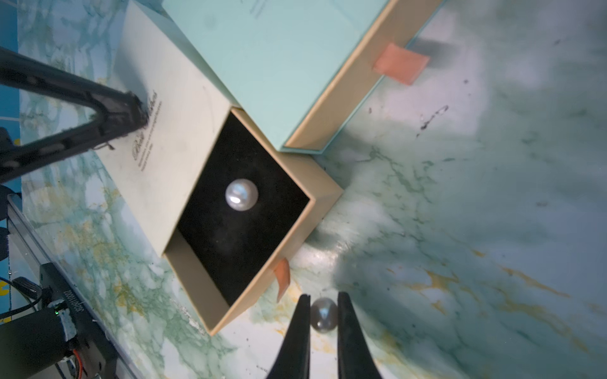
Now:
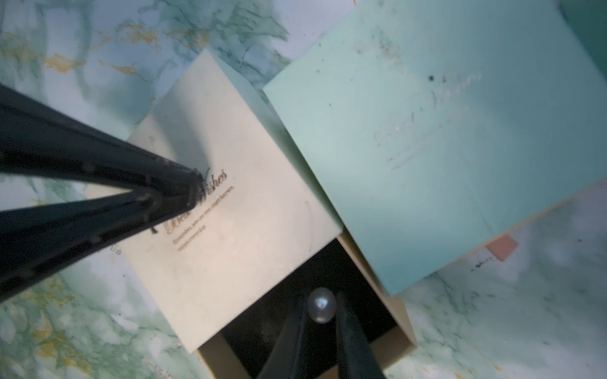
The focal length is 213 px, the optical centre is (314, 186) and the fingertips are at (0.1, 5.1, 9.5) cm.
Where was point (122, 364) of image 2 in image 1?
[159, 305]
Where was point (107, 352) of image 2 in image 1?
[150, 296]
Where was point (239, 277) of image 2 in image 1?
[176, 178]
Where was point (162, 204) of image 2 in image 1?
[104, 117]
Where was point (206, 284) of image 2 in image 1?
[159, 192]
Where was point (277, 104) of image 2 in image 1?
[171, 13]
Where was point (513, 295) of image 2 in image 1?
[478, 150]
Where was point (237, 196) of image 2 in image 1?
[165, 107]
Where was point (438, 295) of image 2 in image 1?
[385, 177]
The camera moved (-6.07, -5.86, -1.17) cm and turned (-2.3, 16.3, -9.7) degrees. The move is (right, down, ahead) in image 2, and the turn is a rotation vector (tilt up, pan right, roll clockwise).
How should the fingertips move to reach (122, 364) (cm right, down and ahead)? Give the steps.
In image 1: (159, 305)
Lens distortion: small
With the camera's turn undone = (159, 305) rotated by (2.3, -16.3, 9.7) degrees = (18, 289)
Shift in x = 18 - 122 = -104 px
Pixels from centre = 18 - 314 = -296 px
Depth = (focal length · move right - pixels from centre · move ahead) / shift = (213 · (-6.07) - (-296) · (-1.17)) / (-104) = (-1292.91 - 346.32) / (-104) = -1639.23 / (-104) = 15.8 cm
Right of the camera ≈ -14.4 cm
Down from the camera ≈ 12.4 cm
Offset = (right, down, depth) - fingertips = (-14.4, 12.4, 15.8) - (0.1, 5.1, 9.5) = (-14.5, 7.3, 6.3) cm
Between the fingers? no
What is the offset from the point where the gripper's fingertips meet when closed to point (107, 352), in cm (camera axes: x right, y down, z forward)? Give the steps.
In image 1: (150, 296)
Lens distortion: small
With the camera's turn undone = (150, 296) rotated by (2.3, -16.3, 9.7) degrees = (3, 277)
Shift in x = 3 - 107 = -104 px
Pixels from centre = 3 - 314 = -311 px
Depth = (focal length · move right - pixels from centre · move ahead) / shift = (213 · (-6.07) - (-311) · (-1.17)) / (-104) = (-1292.91 - 363.87) / (-104) = -1656.78 / (-104) = 15.9 cm
Right of the camera ≈ -15.6 cm
Down from the camera ≈ 11.6 cm
Offset = (right, down, depth) - fingertips = (-15.6, 11.6, 15.9) - (0.1, 5.1, 9.5) = (-15.7, 6.5, 6.4) cm
Between the fingers? no
